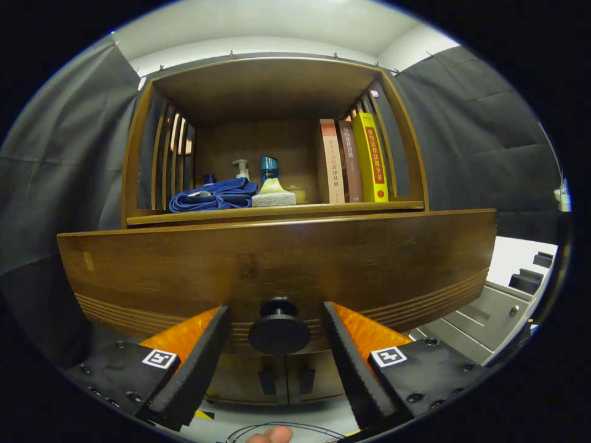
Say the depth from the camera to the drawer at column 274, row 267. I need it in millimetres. 143 mm
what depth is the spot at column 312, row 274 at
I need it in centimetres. 14.7 cm
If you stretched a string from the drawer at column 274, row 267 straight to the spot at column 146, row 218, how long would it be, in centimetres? 29.6 cm
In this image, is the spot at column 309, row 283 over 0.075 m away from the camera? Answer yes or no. Yes
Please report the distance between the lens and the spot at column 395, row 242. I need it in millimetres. 153 mm
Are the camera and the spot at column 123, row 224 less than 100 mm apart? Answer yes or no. No
